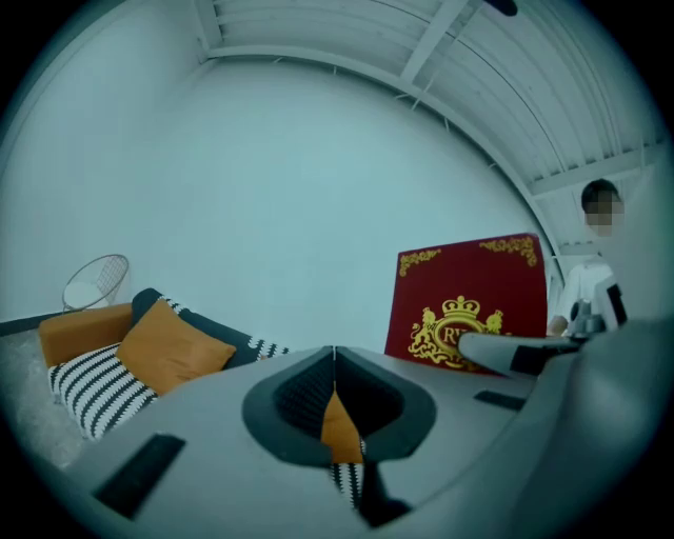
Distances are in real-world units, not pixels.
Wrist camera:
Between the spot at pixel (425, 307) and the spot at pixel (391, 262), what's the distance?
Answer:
73.0 cm
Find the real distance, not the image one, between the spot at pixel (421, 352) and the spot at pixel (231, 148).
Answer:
121.6 cm
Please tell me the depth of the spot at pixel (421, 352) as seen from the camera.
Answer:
14.2 cm
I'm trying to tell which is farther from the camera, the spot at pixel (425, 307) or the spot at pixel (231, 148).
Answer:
the spot at pixel (231, 148)
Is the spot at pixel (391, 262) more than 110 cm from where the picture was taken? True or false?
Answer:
false
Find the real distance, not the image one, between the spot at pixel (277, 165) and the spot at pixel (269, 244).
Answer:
45.4 cm
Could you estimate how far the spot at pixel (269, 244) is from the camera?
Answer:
74.1 cm
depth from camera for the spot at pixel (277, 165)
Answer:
76.0 cm
